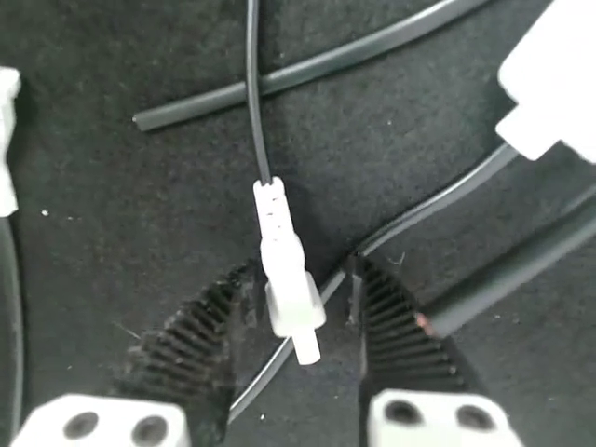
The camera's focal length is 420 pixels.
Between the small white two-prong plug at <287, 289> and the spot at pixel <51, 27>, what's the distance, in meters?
Approx. 0.083 meters.
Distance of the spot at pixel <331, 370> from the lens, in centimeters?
Approx. 15.0 centimeters.
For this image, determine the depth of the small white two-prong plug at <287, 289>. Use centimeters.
Approx. 10.8 centimeters.
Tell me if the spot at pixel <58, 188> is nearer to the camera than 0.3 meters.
Yes.
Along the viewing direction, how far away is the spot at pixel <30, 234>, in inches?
Approx. 4.9 inches.
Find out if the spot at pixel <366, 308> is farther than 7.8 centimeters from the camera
Yes.
